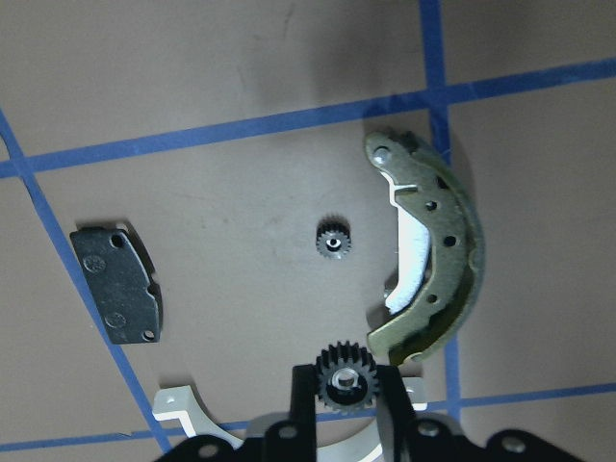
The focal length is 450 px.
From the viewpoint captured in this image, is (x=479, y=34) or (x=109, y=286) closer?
(x=479, y=34)

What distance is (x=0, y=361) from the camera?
346mm

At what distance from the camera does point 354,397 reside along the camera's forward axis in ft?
0.50

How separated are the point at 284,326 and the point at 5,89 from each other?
22.2cm

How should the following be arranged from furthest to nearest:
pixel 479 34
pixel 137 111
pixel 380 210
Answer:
pixel 380 210 → pixel 137 111 → pixel 479 34

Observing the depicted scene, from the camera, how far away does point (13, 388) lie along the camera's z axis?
36.2 centimetres

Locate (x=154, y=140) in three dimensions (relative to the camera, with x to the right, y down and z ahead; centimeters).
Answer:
(-9.1, -5.1, 25.4)

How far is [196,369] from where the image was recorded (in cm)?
35.2

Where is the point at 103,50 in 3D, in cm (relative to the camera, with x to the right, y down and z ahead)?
(-10.9, -9.3, 23.0)

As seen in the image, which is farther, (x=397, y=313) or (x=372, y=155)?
(x=397, y=313)

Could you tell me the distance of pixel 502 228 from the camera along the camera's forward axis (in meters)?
0.28

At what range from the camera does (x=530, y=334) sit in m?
0.33

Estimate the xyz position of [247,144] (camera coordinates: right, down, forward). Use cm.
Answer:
(-3.8, -4.9, 25.5)

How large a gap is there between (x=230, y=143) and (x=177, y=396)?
0.21m

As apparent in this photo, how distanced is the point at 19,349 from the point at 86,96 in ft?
0.70

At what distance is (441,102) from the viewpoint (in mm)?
241

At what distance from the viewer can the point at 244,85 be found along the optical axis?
0.24 metres

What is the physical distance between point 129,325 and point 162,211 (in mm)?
89

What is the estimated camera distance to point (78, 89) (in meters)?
0.24

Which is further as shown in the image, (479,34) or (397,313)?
(397,313)

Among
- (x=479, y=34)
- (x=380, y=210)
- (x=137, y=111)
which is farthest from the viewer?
(x=380, y=210)

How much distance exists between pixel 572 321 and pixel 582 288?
3.0cm

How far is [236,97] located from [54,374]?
269mm
